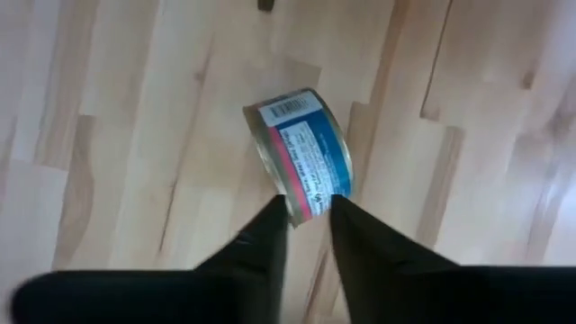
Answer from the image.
| the spot at pixel <555, 214> distance to camera | 259 millimetres |
| viewer distance to the spot at pixel <199, 43> | 228 millimetres |
| Euclidean distance the spot at pixel <240, 158> to the spot at pixel <58, 28> | 170 millimetres |
| the spot at pixel <58, 28> camera depth | 222 millimetres |
